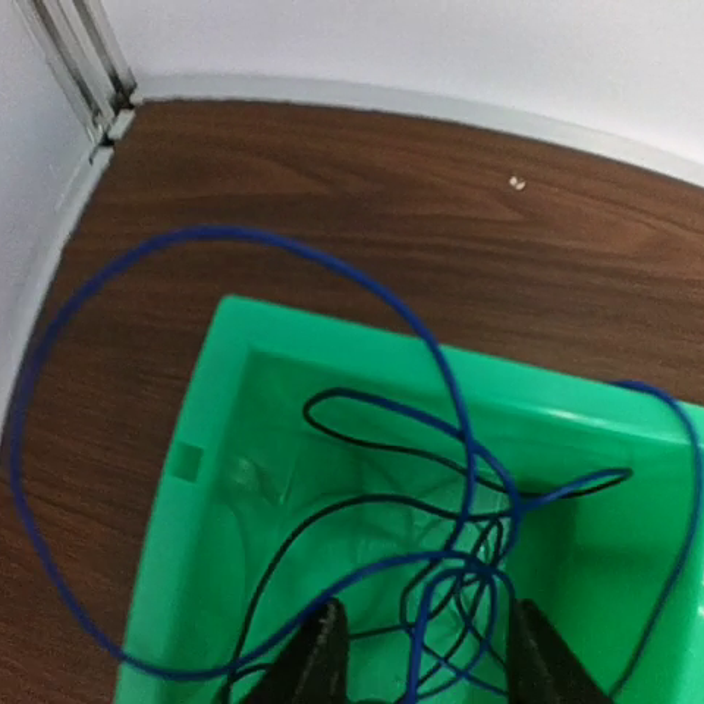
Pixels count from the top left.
Operator: How big a vertical shift, in the gripper frame, aims the gripper at the green bin @ <254, 363>?
Robot: 4.7 cm up
Operator: What's the depth to the green bin @ <254, 363>?
Robot: 9.8 cm
Operator: Looking at the image, is the green bin @ <254, 363> situated on the gripper's left or right?
Robot: Left
